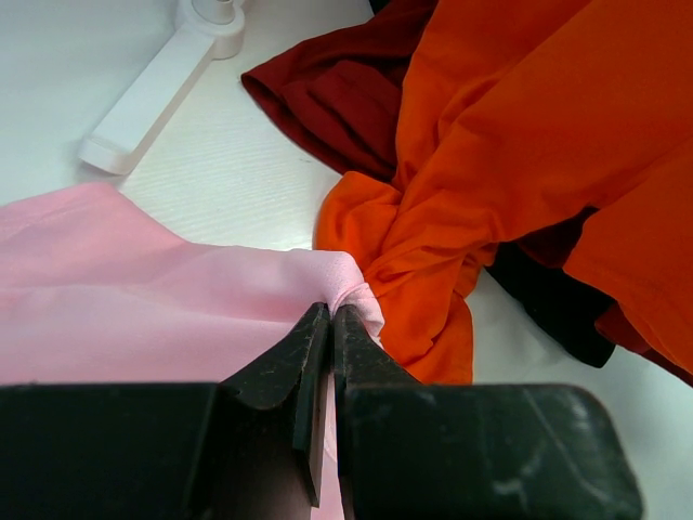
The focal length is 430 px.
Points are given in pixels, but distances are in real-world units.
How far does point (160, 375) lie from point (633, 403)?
44.7cm

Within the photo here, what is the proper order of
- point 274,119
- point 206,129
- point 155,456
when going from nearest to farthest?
point 155,456, point 206,129, point 274,119

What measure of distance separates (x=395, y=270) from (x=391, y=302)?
2.6 centimetres

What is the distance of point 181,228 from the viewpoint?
1.000 ft

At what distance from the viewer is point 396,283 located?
33.5 cm

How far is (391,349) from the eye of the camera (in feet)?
1.048

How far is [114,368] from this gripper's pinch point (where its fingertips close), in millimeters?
152

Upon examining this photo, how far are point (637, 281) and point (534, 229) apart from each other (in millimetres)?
82

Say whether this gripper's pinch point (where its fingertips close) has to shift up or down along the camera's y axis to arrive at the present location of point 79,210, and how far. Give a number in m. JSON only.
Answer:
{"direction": "up", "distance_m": 0.050}

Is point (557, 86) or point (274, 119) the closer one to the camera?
point (557, 86)

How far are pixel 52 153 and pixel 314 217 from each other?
19.1cm

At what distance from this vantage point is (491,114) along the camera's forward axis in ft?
1.112

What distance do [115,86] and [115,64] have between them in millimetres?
22

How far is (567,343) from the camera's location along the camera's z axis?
0.408m

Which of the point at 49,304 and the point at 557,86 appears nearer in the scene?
the point at 49,304

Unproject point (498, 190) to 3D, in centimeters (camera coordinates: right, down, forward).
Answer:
(12.3, -6.3, 34.8)

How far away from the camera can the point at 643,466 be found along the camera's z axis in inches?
15.75

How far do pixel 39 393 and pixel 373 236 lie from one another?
0.312 m

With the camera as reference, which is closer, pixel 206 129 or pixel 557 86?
pixel 557 86

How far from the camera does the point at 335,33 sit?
0.431 meters

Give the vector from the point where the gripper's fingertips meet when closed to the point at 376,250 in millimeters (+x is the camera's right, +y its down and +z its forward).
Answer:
(27, -29, 193)

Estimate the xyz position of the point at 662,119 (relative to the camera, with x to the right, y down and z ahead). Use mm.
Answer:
(189, -88, 253)

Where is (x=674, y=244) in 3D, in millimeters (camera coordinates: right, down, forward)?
(195, -13, 252)

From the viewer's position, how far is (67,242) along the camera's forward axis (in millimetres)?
250

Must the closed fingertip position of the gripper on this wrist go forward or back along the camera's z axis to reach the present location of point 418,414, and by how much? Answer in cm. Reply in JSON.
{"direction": "back", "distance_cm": 11.7}

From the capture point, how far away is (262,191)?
34.5 centimetres

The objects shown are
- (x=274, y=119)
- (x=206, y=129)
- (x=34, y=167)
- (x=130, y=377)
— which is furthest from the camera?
(x=274, y=119)
